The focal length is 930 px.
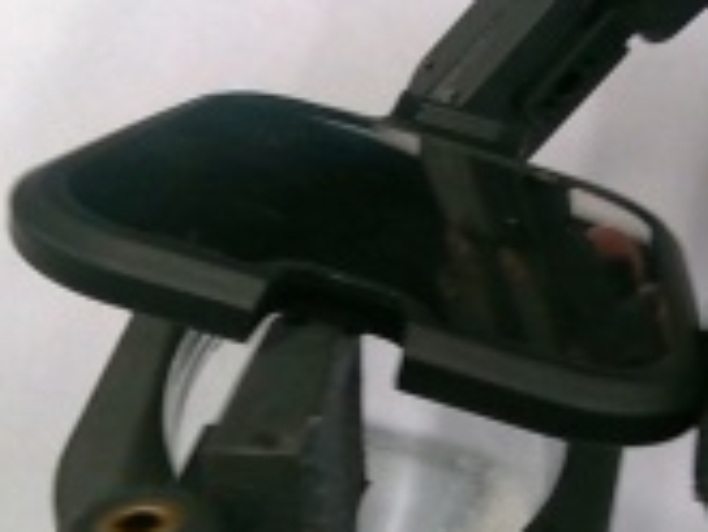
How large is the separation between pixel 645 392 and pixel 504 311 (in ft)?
0.057

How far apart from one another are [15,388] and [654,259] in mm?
156

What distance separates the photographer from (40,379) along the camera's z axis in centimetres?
22.2

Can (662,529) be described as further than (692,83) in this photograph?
No

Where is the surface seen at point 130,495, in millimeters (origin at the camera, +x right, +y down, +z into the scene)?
(-18, 18, 75)

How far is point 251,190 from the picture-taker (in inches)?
4.53

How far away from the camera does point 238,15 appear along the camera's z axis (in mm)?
292

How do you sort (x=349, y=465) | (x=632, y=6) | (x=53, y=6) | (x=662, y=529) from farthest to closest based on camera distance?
1. (x=53, y=6)
2. (x=662, y=529)
3. (x=632, y=6)
4. (x=349, y=465)

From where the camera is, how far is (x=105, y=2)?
29.3 cm

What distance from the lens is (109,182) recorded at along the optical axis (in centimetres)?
10.8

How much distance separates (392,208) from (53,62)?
0.188 meters

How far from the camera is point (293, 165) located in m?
0.127

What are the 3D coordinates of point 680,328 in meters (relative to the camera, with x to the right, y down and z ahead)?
(0.038, 0.007, 0.105)

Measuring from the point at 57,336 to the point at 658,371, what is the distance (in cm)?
16.8

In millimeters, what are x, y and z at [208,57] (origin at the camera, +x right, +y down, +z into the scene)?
(-41, -59, 282)

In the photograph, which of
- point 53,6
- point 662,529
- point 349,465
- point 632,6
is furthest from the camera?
point 53,6

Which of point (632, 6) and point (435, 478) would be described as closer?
point (632, 6)

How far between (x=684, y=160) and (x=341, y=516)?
208 mm

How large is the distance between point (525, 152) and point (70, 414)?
11.9 centimetres

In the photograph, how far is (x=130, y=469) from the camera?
107mm

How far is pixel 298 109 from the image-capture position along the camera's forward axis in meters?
0.149

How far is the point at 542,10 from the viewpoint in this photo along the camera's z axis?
0.551ft
